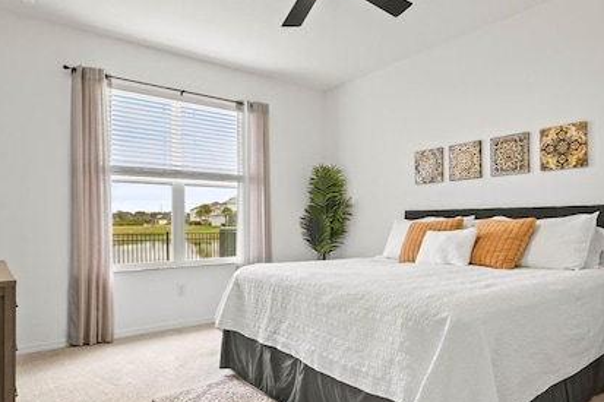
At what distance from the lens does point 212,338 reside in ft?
13.3

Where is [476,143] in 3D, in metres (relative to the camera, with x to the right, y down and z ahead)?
(1.60, -0.52, 3.89)

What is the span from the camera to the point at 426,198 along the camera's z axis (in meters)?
4.34

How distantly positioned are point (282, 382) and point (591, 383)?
188cm

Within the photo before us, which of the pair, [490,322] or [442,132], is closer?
[490,322]

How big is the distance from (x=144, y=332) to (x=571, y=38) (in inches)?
179

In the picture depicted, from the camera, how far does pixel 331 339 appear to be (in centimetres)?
211

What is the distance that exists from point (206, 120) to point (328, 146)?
1623 mm

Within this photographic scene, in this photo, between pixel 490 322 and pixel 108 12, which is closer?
pixel 490 322

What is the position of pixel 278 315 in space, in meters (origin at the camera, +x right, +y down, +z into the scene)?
(-0.14, 0.69, 2.56)

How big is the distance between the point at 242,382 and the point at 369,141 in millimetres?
3197

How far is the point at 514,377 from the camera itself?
67.0 inches

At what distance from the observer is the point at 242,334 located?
2.90 meters

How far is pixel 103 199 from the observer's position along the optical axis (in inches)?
162

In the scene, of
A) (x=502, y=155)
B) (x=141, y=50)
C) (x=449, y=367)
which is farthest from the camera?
(x=141, y=50)

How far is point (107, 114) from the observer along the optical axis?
4256mm

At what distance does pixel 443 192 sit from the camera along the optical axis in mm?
4167

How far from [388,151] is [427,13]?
1.55 m

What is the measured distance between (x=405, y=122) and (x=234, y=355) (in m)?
3.00

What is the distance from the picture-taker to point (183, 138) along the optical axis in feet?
15.6

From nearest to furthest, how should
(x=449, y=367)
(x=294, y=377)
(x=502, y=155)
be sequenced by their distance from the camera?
(x=449, y=367)
(x=294, y=377)
(x=502, y=155)

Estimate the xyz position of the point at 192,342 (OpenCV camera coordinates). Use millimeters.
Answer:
(-991, 1305, 3916)

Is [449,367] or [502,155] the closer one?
[449,367]
